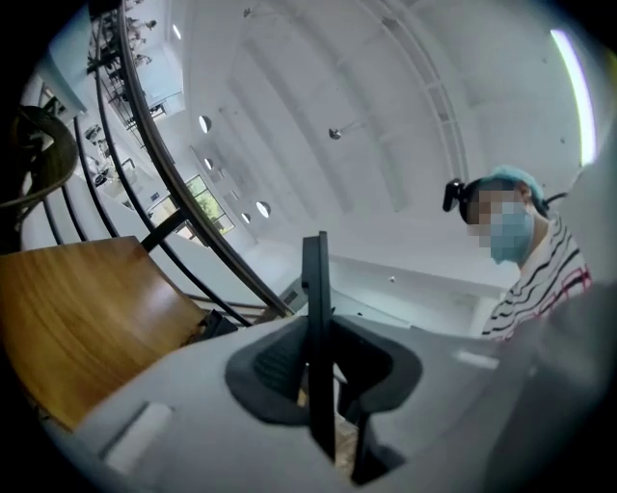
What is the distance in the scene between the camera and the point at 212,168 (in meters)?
4.730

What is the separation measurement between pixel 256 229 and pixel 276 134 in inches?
162.87

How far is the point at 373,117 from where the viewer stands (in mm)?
1887

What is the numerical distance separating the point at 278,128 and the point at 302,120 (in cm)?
81.1

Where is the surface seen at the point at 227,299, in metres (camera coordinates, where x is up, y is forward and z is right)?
(-0.840, 1.975, -1.355)

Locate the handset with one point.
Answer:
(313, 318)

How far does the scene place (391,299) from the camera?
3367 mm

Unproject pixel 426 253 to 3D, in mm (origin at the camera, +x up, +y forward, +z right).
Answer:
(-108, 1655, 1469)

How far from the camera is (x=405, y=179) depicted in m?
2.317

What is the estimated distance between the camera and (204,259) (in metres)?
1.778

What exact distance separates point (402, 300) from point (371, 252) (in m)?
2.011

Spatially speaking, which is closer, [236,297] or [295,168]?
[236,297]

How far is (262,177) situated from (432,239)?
5112 mm

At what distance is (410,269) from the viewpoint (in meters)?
1.639

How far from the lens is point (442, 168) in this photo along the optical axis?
5.554ft

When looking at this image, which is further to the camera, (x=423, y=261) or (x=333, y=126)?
(x=333, y=126)

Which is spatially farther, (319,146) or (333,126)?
(319,146)

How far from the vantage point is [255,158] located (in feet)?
13.779
